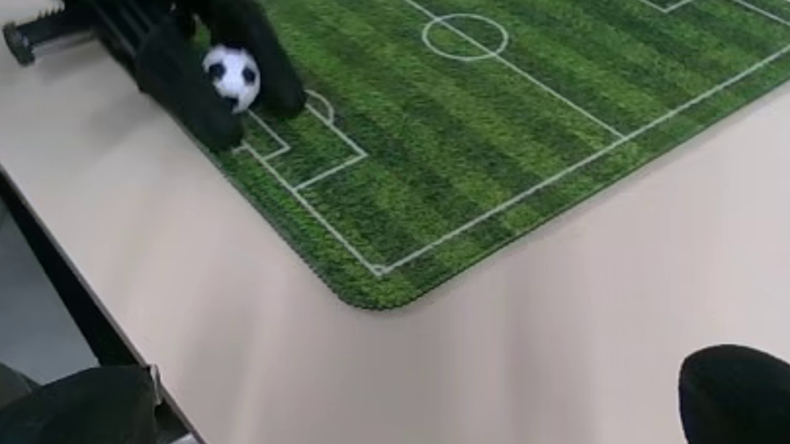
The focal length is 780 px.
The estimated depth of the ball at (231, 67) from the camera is 26.6 centimeters.
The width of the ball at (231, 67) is 2.2 centimeters.
